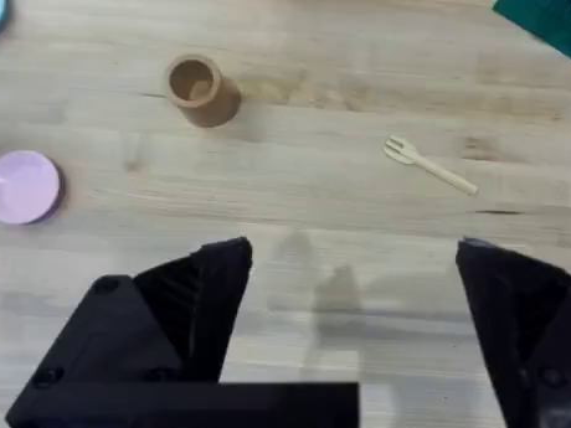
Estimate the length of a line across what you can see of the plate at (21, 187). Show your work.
True size ≈ 7.9 cm
Edge pixels: (22, 150), (22, 223)
Size in pixels = 223 - 150 = 73 px
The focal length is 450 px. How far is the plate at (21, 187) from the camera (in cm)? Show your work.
Distance from the camera = focal length × true size / size in pixels = 450 × 7.9 / 73 = 48.7 cm
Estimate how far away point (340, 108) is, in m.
0.51
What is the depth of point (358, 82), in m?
0.52
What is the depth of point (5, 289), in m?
0.47
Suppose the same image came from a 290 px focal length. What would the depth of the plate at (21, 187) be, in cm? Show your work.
Distance from the camera = focal length × true size / size in pixels = 290 × 7.9 / 73 = 31.4 cm
